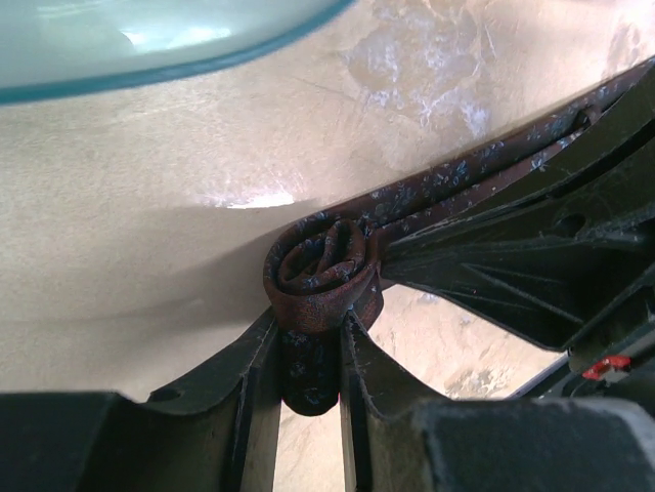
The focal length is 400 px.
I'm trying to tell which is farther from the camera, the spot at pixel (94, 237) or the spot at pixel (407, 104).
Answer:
the spot at pixel (407, 104)
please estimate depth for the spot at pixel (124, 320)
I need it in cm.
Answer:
14.0 cm
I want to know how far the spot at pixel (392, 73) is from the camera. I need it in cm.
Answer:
17.6 cm
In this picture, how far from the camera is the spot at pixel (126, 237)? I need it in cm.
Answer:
13.2 cm
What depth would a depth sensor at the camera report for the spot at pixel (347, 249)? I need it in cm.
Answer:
14.4 cm
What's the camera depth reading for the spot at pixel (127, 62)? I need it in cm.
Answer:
11.8 cm
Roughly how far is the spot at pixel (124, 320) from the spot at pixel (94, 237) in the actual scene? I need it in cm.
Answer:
3.2 cm
